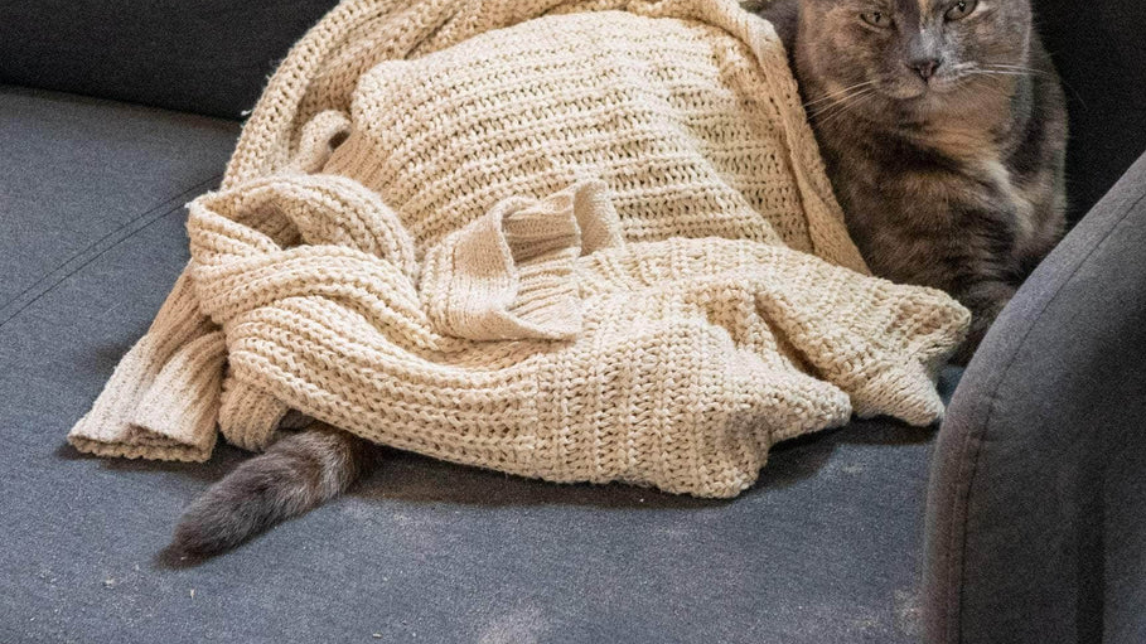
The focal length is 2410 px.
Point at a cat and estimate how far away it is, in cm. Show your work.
Position in the image: (880, 129)
Endpoints: (179, 551), (1030, 27)
Apparent span = √((1030 − 179)² + (551 − 27)²) = 999 px
Physical span ≈ 47.0 cm
Depth = focal length × physical span ÷ apparent span = 2410 × 47.0 ÷ 999 = 113.4 cm
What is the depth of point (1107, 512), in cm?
87.9
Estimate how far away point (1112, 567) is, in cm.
89.1
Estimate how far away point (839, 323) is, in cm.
105.5
